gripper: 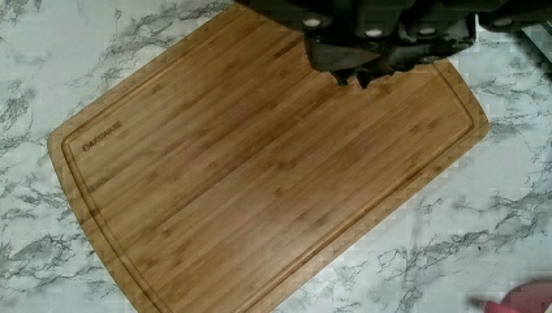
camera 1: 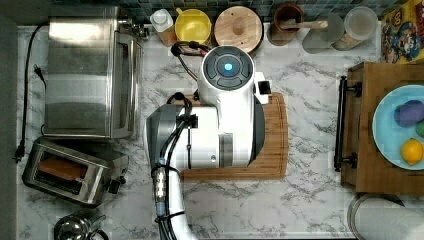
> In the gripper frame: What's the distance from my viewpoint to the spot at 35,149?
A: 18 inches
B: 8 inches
A
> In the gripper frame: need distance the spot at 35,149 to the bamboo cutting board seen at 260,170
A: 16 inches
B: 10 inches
B
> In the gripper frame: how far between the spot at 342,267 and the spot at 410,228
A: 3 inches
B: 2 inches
A
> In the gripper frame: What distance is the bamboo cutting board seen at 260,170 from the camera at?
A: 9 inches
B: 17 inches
B
